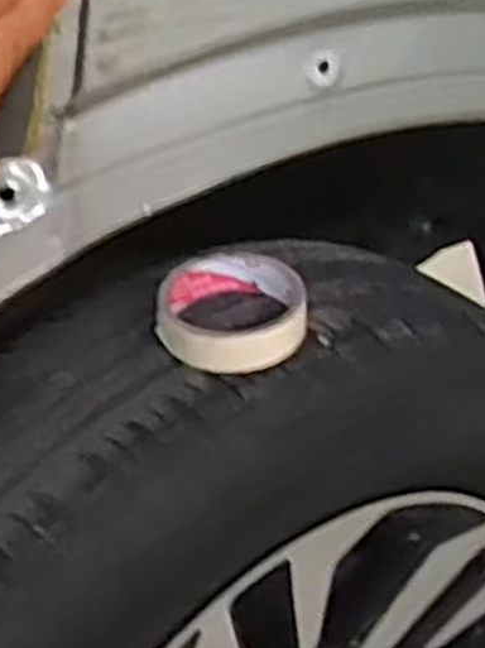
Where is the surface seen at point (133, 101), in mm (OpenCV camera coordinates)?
(-46, -93, 417)

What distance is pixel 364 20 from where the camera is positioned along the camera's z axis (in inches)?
18.18

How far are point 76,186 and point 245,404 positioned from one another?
0.603 ft

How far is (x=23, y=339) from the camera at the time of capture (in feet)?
2.106

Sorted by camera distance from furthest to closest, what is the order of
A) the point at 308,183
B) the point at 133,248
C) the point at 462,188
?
the point at 462,188
the point at 133,248
the point at 308,183

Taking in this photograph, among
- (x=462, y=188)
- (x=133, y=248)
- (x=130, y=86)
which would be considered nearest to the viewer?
(x=130, y=86)

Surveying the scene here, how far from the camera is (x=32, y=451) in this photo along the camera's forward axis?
1.842 ft

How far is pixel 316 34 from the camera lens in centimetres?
45.6

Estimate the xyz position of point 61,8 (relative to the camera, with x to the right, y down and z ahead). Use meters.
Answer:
(-0.068, -0.118, 0.370)

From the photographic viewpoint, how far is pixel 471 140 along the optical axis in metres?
0.873

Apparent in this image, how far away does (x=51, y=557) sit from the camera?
0.534 meters

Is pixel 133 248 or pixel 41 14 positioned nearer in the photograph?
pixel 41 14

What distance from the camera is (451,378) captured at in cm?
65.1

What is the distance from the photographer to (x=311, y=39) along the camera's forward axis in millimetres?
455

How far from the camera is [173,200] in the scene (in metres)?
0.452

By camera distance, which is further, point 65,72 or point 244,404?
point 244,404

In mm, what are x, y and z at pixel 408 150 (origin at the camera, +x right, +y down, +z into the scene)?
(166, -173, 979)

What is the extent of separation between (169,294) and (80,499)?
0.138 metres

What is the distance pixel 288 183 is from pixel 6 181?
1.257 ft

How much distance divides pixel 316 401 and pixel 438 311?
128 millimetres

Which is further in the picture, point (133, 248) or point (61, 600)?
point (133, 248)

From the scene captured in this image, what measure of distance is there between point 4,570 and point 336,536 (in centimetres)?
21.0
